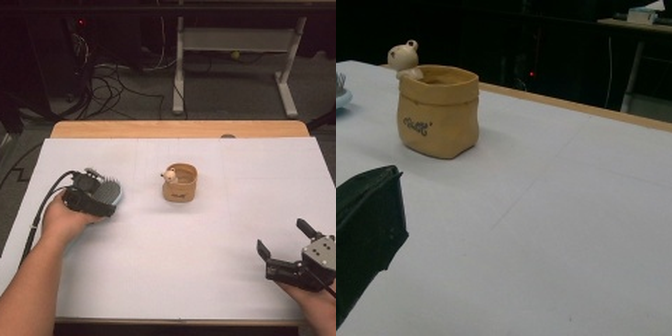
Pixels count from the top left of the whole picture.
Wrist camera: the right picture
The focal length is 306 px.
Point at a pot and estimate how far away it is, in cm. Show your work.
Position in the image: (440, 114)
Edges: (397, 112), (476, 112)
Apparent size = 476 - 397 = 79 px
True size ≈ 8.0 cm
Depth = focal length * true size / apparent size = 306 * 8.0 / 79 = 31.0 cm
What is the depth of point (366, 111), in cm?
40.4
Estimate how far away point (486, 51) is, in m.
1.546
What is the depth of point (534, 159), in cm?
32.9
